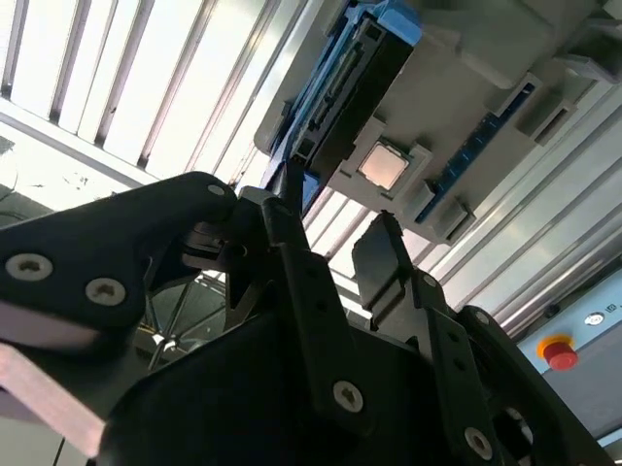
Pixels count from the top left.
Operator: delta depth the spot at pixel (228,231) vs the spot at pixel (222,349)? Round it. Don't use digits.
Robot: Four centimetres
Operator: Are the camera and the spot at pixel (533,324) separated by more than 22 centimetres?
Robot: Yes
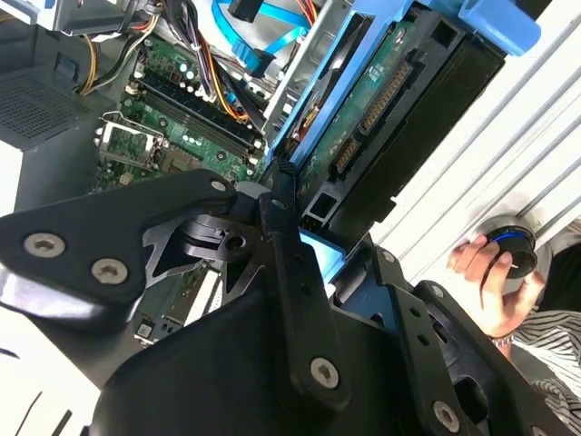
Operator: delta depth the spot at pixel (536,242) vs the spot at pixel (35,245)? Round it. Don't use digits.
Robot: Forty centimetres
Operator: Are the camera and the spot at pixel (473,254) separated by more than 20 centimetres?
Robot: Yes
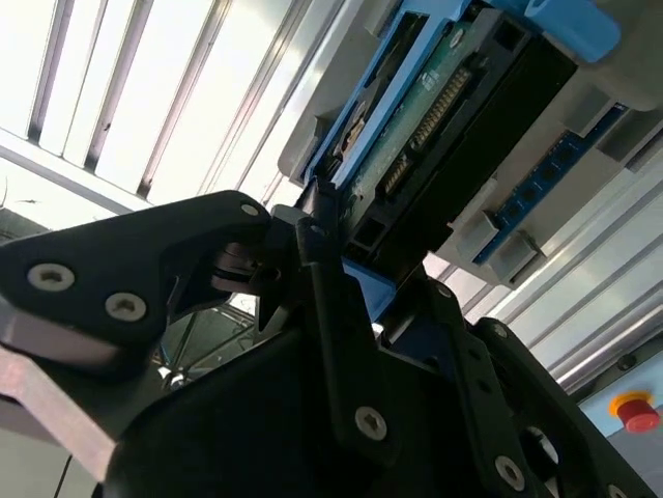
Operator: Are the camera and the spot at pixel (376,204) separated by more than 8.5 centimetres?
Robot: Yes
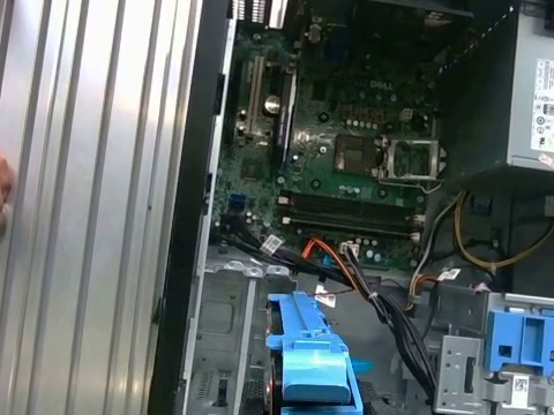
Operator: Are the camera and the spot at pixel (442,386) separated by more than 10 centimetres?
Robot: Yes
